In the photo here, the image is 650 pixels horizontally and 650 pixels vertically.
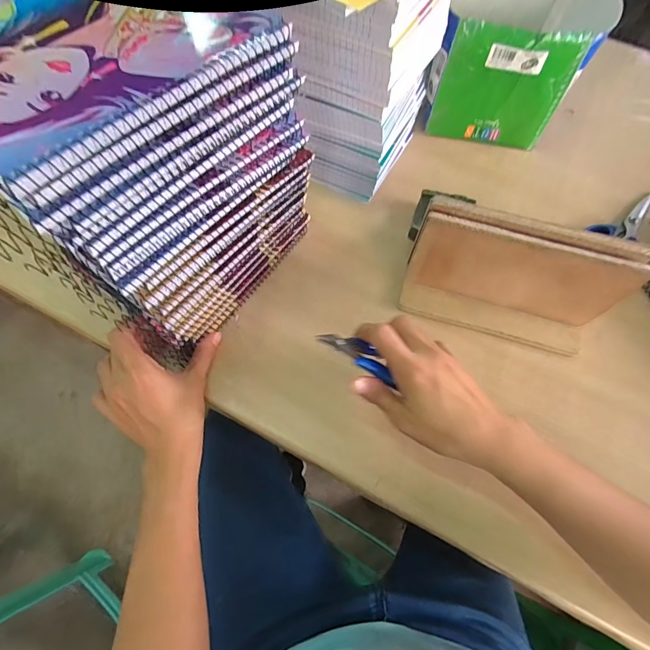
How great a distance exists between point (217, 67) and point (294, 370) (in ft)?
0.860

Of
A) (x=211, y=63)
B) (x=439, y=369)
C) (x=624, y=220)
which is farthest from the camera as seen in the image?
(x=624, y=220)

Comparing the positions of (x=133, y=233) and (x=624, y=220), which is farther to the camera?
(x=624, y=220)

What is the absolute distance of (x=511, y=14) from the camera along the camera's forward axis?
595 mm

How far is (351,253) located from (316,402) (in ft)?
0.602

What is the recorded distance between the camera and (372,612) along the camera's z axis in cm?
43.0

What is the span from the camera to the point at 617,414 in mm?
393

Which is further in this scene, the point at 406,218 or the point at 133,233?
the point at 406,218

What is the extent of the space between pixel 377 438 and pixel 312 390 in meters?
0.077

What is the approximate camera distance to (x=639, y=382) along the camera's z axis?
40.0 centimetres

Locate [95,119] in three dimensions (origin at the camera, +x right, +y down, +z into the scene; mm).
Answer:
(-120, -108, 203)

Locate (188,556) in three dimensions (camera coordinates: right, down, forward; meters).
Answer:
(-0.109, 0.184, 0.308)

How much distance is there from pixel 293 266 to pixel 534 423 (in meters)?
0.303

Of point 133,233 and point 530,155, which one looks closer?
point 133,233

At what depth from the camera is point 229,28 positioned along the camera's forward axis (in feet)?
0.808

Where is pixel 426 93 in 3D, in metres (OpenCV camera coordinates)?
(0.136, -0.308, 0.516)

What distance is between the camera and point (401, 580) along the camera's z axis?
0.549m

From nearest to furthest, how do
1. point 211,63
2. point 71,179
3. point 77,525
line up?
point 71,179, point 211,63, point 77,525

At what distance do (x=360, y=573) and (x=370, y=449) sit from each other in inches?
11.64

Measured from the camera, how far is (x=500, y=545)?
0.334m

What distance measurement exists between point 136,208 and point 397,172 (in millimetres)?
368

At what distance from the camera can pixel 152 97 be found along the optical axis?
0.212 metres

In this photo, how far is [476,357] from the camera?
1.332ft
